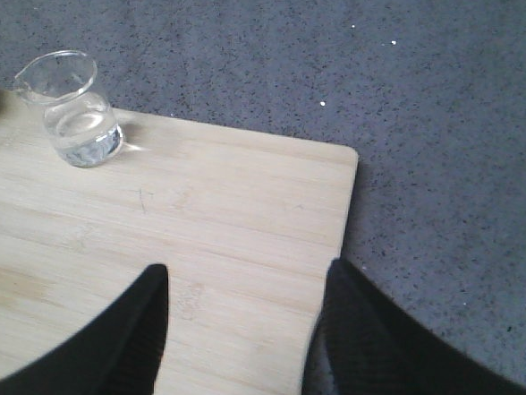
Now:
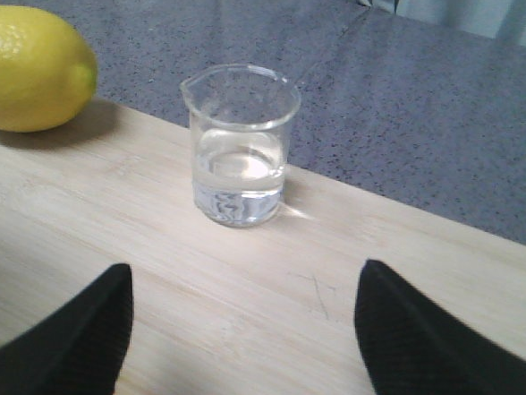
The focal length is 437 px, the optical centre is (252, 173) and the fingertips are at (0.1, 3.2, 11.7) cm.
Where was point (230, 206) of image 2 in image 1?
[79, 154]
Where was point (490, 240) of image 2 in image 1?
[267, 138]
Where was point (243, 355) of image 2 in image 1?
[87, 244]
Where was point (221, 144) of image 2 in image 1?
[64, 112]
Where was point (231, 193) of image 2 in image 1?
[75, 146]
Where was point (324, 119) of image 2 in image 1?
[178, 64]
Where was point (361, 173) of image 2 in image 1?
[201, 104]
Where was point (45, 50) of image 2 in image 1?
out of view
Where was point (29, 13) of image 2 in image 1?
out of view
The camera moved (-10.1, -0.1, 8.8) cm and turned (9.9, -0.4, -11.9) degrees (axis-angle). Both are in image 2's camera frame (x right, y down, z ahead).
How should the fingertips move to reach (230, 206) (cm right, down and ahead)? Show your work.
In image 1: (79, 154)
Lens distortion: small
With the camera's turn undone = (79, 154) rotated by (-9.9, 0.4, 11.9) degrees = (82, 194)
Shift in x = 82 - 230 = -148 px
Pixels from centre = 82 - 252 = -170 px
Depth = (focal length · move right - pixels from centre · move ahead) / shift = (437 · (-10.1) - (-170) · 8.8) / (-148) = (-4413.7 - (-1496)) / (-148) = -2917.7 / (-148) = 19.7 cm
Right of the camera = (x - centre x) · depth / focal length = (230 - 252) · 19.7 / 437 = -1.0 cm
Down from the camera = (y - centre y) · depth / focal length = (206 - 173) · 19.7 / 437 = 1.5 cm
From the fingertips = (right, down, depth) - fingertips = (-1.0, 1.5, 19.7) - (0.1, 3.2, 11.7) = (-1.1, -1.7, 8.0) cm
If I closed now, would that point be between the fingertips? no
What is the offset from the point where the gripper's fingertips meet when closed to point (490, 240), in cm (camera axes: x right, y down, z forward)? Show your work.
In image 1: (267, 138)
Lens distortion: small
With the camera's turn undone = (267, 138) rotated by (-9.9, 0.4, 11.9) degrees = (269, 217)
Shift in x = 269 - 490 = -221 px
Pixels from centre = 269 - 252 = 17 px
Depth = (focal length · move right - pixels from centre · move ahead) / shift = (437 · (-10.1) - 17 · 8.8) / (-221) = (-4413.7 - 149.6) / (-221) = -4563.3 / (-221) = 20.6 cm
Right of the camera = (x - centre x) · depth / focal length = (490 - 252) · 20.6 / 437 = 11.2 cm
Down from the camera = (y - centre y) · depth / focal length = (240 - 173) · 20.6 / 437 = 3.2 cm
From the fingertips = (right, down, depth) - fingertips = (11.2, 3.2, 20.6) - (0.1, 3.2, 11.7) = (11.1, 0.0, 8.9) cm
If I closed now, would that point be between the fingertips? no
